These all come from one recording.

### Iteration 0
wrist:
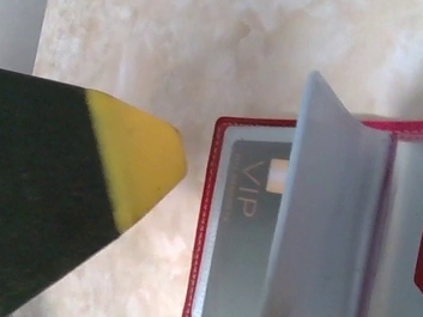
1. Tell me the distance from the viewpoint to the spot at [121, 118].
About 120 millimeters.
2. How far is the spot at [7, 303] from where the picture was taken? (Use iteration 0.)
About 102 millimeters.

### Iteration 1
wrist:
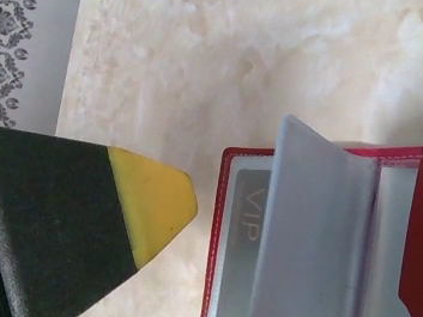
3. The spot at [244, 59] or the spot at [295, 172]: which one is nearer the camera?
The spot at [295, 172].
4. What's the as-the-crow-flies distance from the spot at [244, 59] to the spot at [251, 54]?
About 4 millimeters.

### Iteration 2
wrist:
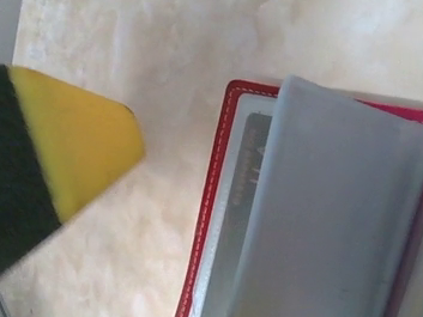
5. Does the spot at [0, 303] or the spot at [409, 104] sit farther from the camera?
The spot at [0, 303].
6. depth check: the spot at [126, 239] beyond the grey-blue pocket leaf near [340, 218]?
Yes.
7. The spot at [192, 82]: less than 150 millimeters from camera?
No.
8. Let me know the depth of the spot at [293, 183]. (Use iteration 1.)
About 114 millimeters.
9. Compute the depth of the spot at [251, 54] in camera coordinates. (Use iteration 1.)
About 221 millimeters.

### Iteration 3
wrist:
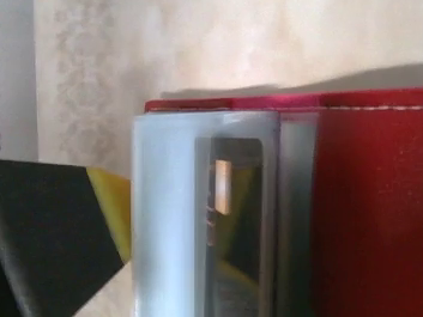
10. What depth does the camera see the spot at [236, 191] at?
About 86 millimeters.
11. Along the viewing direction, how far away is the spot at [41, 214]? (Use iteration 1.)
About 123 millimeters.
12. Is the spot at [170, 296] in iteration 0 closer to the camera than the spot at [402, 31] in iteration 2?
No.

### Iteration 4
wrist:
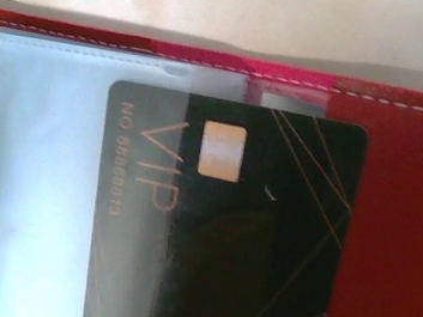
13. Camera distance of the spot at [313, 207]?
About 90 millimeters.
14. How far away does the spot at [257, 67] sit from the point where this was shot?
About 99 millimeters.
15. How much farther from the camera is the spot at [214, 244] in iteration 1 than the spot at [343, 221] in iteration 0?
88 millimeters.
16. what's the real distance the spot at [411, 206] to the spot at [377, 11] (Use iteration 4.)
About 38 millimeters.
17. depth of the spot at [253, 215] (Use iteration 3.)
About 86 millimeters.
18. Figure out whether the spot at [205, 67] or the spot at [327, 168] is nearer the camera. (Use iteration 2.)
The spot at [327, 168].
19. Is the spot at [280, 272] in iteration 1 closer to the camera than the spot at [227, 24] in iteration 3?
Yes.
